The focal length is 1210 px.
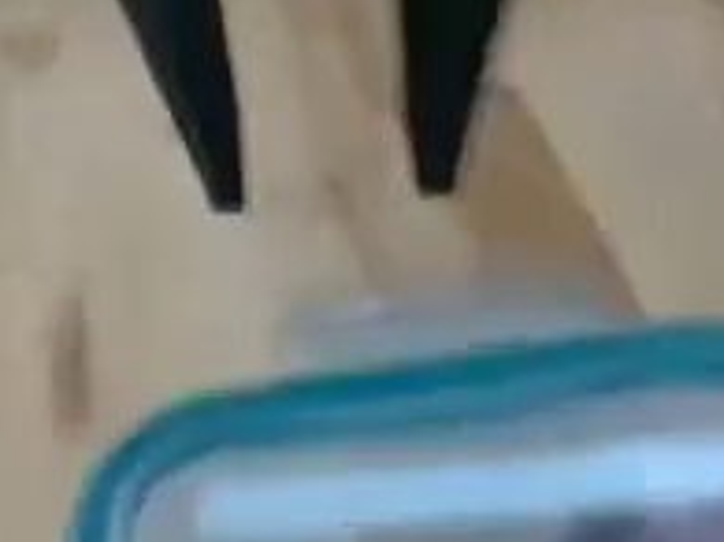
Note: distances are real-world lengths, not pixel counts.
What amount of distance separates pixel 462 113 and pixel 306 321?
10.4 centimetres

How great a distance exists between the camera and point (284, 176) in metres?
0.357

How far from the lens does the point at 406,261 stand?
1.059 ft

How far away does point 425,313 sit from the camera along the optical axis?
306mm

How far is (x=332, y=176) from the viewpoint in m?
0.355

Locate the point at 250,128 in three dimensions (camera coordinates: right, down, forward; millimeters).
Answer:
(-35, -43, 377)

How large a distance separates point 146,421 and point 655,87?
193mm

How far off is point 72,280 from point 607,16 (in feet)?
0.647

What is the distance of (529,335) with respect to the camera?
29.7cm

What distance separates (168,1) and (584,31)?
0.765ft

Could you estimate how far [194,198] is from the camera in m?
0.353

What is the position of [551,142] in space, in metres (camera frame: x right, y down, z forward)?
(0.054, -0.036, 0.360)

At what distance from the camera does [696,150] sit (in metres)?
0.351

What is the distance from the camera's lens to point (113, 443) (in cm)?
27.9

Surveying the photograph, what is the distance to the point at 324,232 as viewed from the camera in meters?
0.335

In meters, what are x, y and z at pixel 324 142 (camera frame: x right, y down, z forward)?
(-0.012, -0.037, 0.368)
